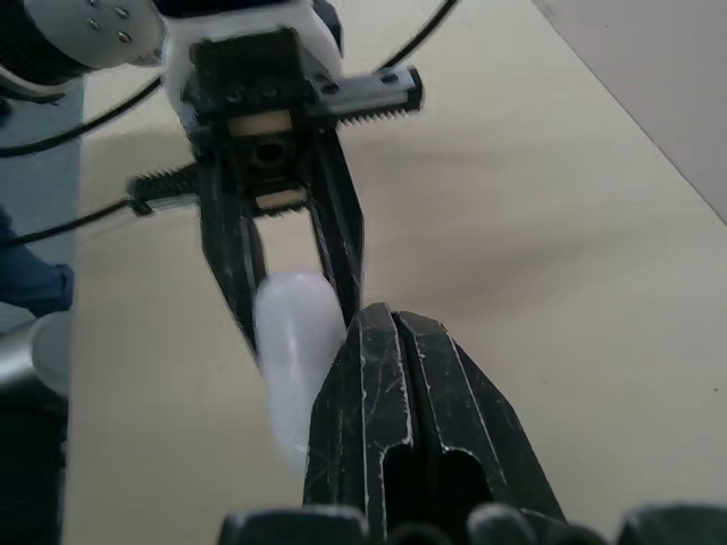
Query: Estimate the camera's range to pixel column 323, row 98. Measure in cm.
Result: 13 cm.
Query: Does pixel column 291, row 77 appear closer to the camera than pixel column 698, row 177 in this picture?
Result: Yes.
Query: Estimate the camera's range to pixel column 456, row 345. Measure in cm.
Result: 8 cm.
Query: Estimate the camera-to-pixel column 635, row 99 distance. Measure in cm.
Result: 30 cm.
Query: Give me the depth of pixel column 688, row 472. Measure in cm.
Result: 19 cm.
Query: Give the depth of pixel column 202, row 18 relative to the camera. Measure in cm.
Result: 13 cm.
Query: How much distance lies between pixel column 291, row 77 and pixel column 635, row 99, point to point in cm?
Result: 28 cm.
